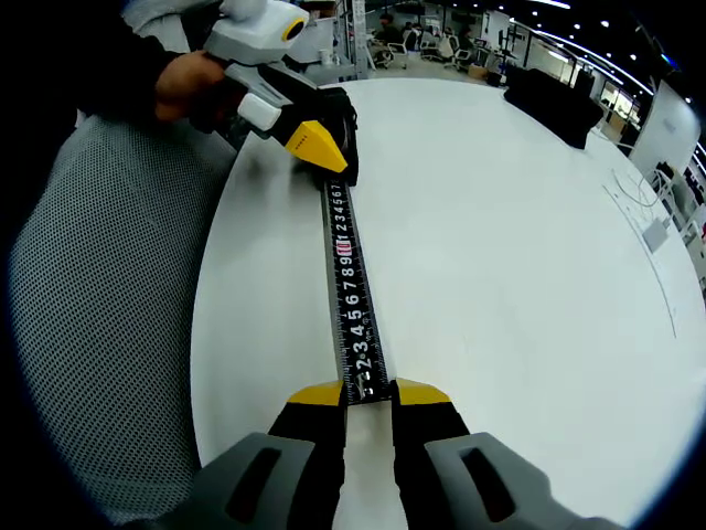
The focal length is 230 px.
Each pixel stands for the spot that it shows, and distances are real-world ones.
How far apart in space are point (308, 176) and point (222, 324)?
0.164 metres

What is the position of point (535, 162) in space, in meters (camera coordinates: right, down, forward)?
(0.238, -0.149, 0.231)

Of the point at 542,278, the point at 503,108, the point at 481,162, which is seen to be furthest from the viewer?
the point at 503,108

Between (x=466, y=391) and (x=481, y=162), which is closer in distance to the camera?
(x=466, y=391)

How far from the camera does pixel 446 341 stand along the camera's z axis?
0.439 ft

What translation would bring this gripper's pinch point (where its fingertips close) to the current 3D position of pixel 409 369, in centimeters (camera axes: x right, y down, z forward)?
(2.4, -0.4, 0.2)

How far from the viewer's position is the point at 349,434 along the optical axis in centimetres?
11.0

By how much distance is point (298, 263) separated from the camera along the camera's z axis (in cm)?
17.0

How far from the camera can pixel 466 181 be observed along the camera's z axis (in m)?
0.207

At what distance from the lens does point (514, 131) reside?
27.7cm

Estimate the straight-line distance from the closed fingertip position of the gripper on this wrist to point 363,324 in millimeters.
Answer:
33

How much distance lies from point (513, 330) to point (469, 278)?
0.162 ft

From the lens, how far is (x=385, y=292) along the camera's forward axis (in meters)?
0.154

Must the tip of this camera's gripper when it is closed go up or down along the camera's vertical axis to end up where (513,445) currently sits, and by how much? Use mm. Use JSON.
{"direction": "down", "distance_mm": 48}

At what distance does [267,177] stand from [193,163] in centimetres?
11.1

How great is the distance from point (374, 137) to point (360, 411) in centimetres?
28.4

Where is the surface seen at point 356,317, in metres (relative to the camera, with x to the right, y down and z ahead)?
(-0.003, 0.027, 0.134)

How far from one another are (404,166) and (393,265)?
0.121 metres

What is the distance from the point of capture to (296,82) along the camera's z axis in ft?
0.536

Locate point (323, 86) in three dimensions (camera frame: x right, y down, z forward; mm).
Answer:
(-90, -431, 416)

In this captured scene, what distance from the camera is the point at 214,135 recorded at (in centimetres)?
24.6

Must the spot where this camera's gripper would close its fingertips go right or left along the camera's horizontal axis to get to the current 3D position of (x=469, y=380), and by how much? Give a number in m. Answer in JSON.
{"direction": "right", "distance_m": 0.061}

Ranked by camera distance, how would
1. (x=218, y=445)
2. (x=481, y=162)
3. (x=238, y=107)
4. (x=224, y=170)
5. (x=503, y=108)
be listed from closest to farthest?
1. (x=218, y=445)
2. (x=238, y=107)
3. (x=481, y=162)
4. (x=224, y=170)
5. (x=503, y=108)

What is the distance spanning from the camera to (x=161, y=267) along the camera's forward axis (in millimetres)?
158

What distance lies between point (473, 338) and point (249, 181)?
26.5 cm

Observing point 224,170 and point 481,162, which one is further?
point 224,170
